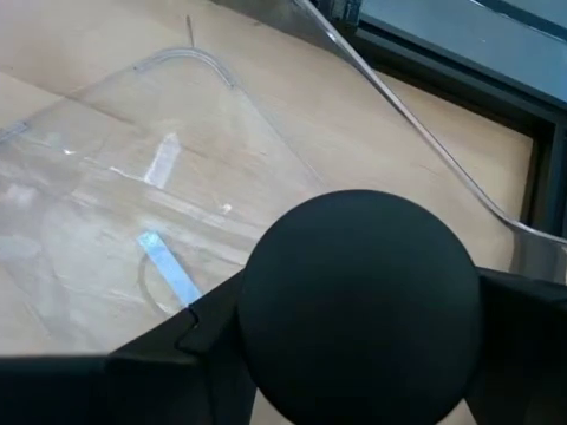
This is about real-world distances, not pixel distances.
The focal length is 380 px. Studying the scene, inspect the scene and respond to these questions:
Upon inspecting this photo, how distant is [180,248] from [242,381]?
12.6cm

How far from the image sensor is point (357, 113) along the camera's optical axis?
0.231 meters

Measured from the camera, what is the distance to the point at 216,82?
228 millimetres

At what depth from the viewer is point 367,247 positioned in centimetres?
7.3

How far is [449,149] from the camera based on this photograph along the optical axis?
23.2 cm

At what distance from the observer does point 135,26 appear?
232 mm

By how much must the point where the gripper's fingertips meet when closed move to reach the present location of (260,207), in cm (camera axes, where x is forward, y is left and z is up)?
(9.9, 3.1, 2.1)

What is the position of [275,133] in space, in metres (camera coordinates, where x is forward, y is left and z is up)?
(0.222, 0.004, 0.045)

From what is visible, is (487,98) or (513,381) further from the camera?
(487,98)

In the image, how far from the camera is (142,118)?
0.708 ft

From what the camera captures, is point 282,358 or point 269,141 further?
point 269,141

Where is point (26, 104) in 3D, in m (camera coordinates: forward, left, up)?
(0.211, 0.134, 0.057)

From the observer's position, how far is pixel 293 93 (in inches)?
9.08

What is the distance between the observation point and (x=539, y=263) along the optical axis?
0.206 meters

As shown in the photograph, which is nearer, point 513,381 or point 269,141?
point 513,381

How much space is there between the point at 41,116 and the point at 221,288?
181mm

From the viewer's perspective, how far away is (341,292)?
70mm

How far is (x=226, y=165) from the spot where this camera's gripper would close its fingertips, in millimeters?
124

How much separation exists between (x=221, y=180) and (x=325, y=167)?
5.8 centimetres

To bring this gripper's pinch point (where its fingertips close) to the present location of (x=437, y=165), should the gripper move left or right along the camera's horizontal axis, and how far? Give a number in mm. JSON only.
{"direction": "right", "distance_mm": 75}

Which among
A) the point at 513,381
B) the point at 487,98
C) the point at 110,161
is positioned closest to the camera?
the point at 513,381

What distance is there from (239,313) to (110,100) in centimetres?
18.5

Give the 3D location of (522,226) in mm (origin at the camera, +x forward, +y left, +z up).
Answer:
(214, -141, -8)

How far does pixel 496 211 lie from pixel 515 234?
1.7 centimetres

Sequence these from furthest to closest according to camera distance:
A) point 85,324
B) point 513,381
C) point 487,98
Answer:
point 487,98
point 85,324
point 513,381

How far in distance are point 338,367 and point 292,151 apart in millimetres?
165

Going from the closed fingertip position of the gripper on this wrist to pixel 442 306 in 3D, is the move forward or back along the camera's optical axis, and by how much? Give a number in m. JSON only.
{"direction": "back", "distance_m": 0.039}
